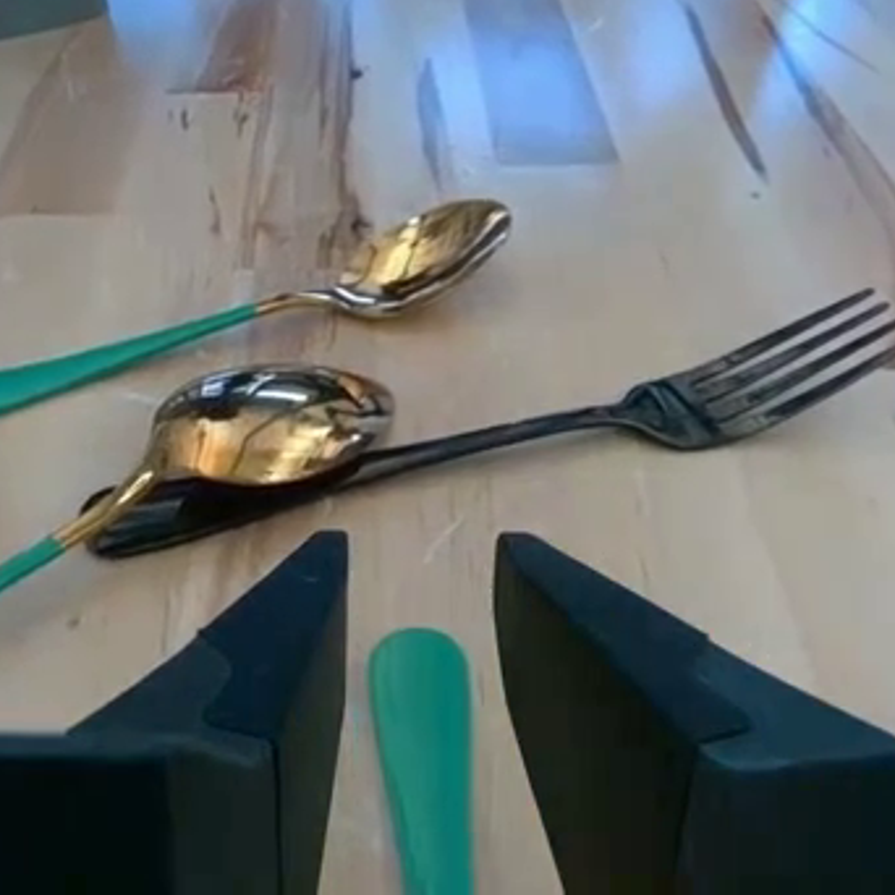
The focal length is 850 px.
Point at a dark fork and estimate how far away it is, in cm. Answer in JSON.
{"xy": [710, 406], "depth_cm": 21.6}
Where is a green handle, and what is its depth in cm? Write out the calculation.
Pixel: (417, 668)
Opposite edges: (383, 766), (469, 758)
Size in pixels = sqrt((469 - 383)^2 + (766 - 758)^2) = 86 px
Real size: about 1.6 cm
Distance = focal length * real size / size in pixels = 850 * 1.6 / 86 = 15.8 cm
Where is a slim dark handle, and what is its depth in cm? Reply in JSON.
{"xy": [192, 511], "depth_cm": 19.8}
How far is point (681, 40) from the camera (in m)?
0.361
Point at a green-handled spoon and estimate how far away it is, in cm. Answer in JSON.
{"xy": [435, 249], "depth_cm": 24.7}
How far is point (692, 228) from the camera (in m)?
0.273
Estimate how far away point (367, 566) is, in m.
0.192
